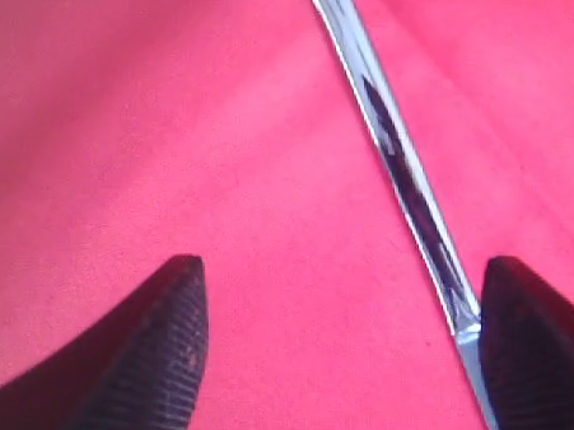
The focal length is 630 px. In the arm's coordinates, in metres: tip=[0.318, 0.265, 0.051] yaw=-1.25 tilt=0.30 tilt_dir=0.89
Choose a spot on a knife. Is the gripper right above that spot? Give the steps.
Knife: at (395, 166)
Spot straight below the gripper: (371, 213)
Error right in the image: about 0.006 m
Error up in the image: about 0.015 m
Image right, in the arm's axes = (cos(yaw), sin(yaw)) = (cos(-1.25), sin(-1.25)) = (0.315, -0.949)
Image up, in the arm's axes = (-sin(yaw), cos(yaw)) = (0.949, 0.315)
Move = error right * image right + error up * image up = 0.006 * (0.315, -0.949) + 0.015 * (0.949, 0.315) = (0.016, -0.001) m
Goal = tip + move = (0.318, 0.265) + (0.016, -0.001) = (0.334, 0.264) m
Length of the move = sqrt(0.016^2 + (-0.001)^2) = 0.016 m
Lined up (within 0.02 m)? 0.016 < 0.02, so yes
